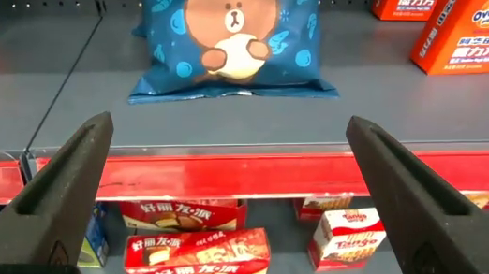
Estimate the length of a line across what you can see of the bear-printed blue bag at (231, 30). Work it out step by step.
True span: about 16.6 cm
Edge pixels: (144, 33), (318, 28)
Apparent span = sqrt((318 - 144)^2 + (33 - 28)^2) = 174 px
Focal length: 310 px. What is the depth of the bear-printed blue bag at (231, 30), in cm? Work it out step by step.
Depth = focal length * true span / apparent span = 310 * 16.6 / 174 = 29.6 cm
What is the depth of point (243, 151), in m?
0.27
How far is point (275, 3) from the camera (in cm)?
27.3
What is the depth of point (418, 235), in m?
0.08
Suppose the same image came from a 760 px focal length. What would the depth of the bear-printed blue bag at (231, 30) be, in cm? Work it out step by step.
Depth = focal length * true span / apparent span = 760 * 16.6 / 174 = 72.5 cm
